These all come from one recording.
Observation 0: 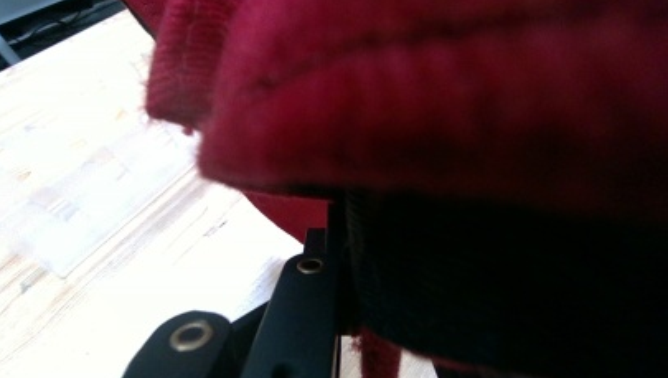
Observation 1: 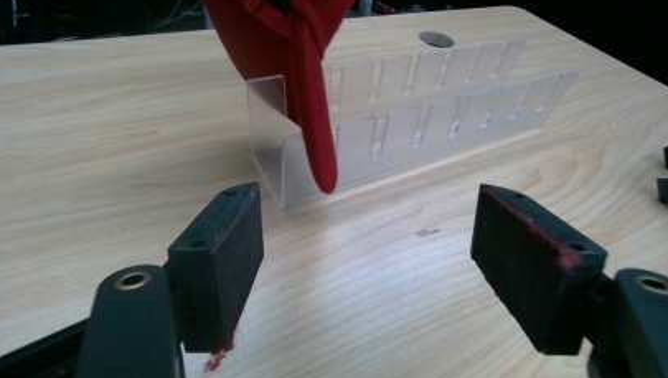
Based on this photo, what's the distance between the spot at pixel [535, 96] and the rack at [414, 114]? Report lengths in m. 0.150 m
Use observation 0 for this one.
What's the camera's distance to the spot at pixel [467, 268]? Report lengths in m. 0.056 m
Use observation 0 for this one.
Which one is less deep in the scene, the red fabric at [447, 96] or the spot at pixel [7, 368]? the red fabric at [447, 96]
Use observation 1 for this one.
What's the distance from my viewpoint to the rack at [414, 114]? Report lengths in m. 0.273 m
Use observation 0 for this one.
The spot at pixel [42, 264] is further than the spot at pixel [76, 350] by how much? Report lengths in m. 0.032 m
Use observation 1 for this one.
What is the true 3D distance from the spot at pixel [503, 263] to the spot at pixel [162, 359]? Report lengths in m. 0.077 m
